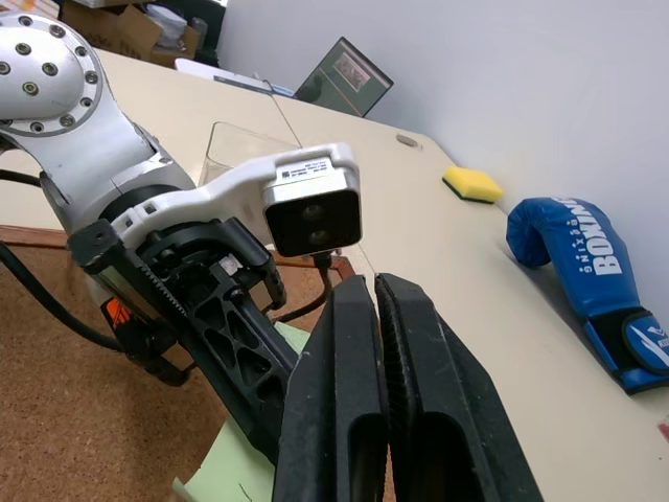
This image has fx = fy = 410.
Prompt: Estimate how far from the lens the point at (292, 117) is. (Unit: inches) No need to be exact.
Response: 28 inches

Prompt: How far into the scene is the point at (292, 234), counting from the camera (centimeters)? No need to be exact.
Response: 17 centimeters

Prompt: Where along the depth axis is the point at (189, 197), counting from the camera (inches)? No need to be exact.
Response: 6 inches

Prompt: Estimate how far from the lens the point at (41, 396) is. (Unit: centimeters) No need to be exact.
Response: 21 centimeters

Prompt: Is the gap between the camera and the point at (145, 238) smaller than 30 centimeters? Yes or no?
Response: Yes

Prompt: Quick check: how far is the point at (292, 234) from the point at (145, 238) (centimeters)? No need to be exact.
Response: 6 centimeters

